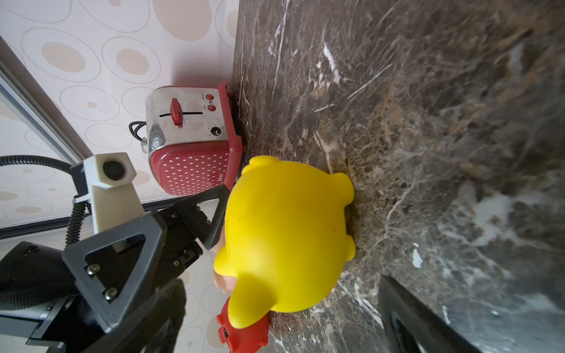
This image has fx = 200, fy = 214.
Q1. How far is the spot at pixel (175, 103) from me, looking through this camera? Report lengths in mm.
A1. The depth is 382mm.

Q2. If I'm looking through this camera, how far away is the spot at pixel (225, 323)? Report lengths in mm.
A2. 413mm, roughly.

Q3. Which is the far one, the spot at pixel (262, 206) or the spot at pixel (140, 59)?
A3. Looks like the spot at pixel (140, 59).

